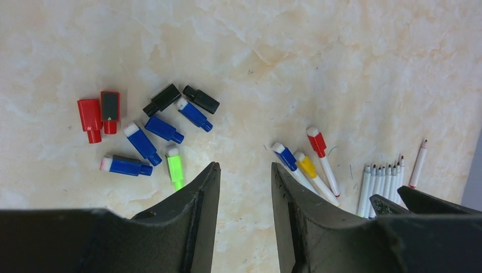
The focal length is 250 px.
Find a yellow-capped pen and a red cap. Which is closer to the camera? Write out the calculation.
Yellow-capped pen: pixel (303, 161), depth ≈ 28.6 cm
Red cap: pixel (89, 108), depth ≈ 18.3 cm
Comparison: 18.3 < 28.6
Closer to the camera: red cap
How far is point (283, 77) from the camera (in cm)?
26.7
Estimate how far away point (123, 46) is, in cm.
19.4
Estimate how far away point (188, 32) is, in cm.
21.5
